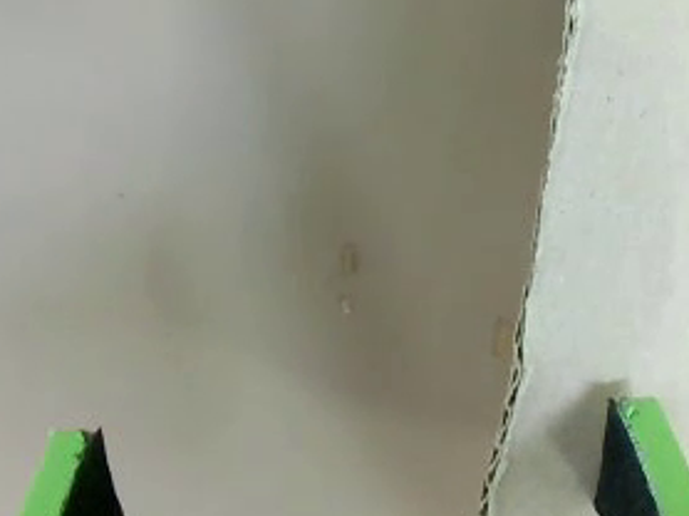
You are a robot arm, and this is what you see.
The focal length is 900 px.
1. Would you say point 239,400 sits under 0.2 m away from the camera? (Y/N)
N
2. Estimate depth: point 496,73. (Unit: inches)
Around 11.0 in
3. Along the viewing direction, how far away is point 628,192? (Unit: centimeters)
Around 15.0 cm
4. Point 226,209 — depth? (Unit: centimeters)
Around 27.0 cm
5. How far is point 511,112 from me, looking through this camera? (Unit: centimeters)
Around 28.1 cm
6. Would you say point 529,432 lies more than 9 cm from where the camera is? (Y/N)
Y
